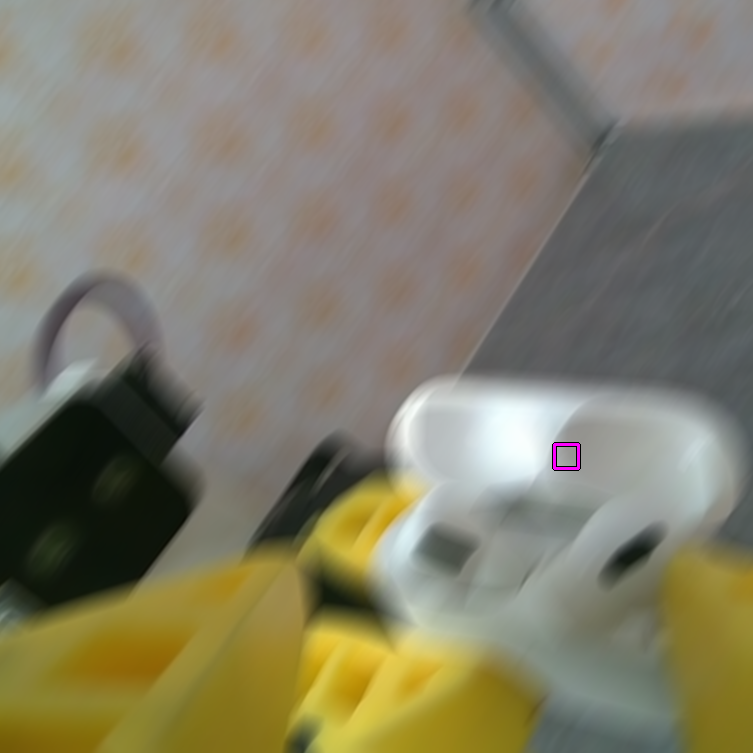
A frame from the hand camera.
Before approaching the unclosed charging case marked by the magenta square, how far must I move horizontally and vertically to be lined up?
1.3 cm to the right, then 0.1 cm up
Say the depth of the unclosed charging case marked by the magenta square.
11.5 cm
